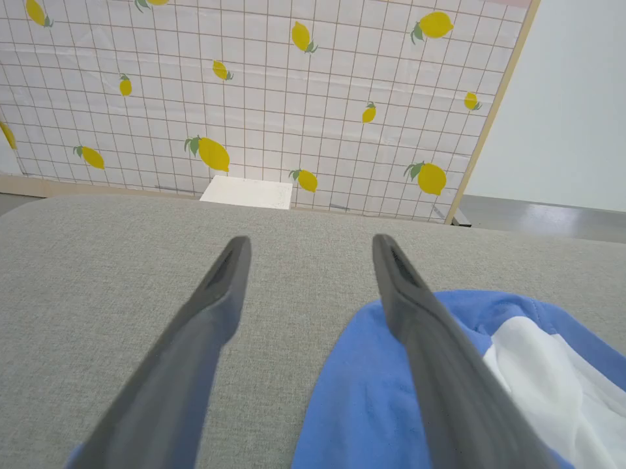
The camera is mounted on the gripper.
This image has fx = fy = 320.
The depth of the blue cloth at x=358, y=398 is 18.9cm.
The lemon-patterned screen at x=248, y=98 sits 75.0cm from the camera.
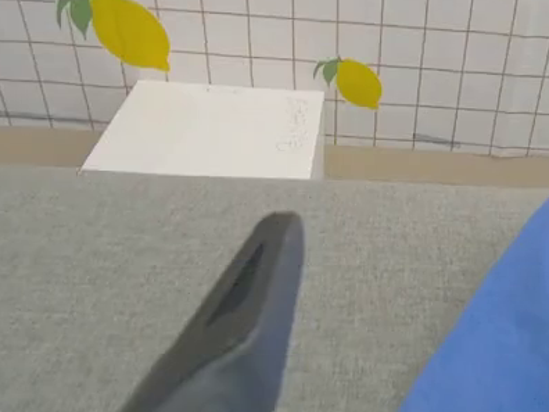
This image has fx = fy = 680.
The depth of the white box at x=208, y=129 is 75.5cm.
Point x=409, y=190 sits 31.8cm from the camera.
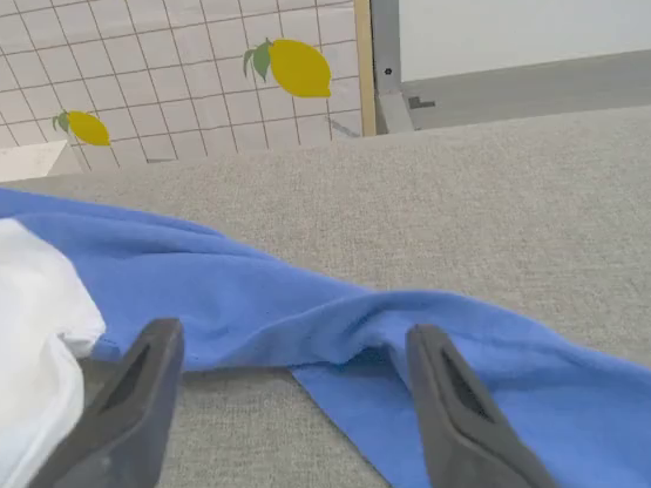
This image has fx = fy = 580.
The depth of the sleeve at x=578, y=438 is 18.3cm.
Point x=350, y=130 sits 89.1cm from the camera.
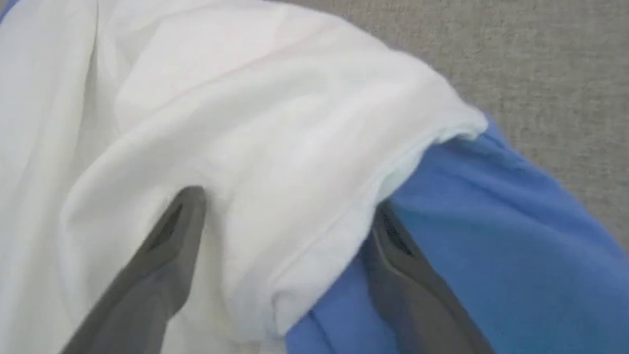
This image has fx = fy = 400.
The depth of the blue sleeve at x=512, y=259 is 10.3cm.
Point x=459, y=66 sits 14.0cm from the camera.
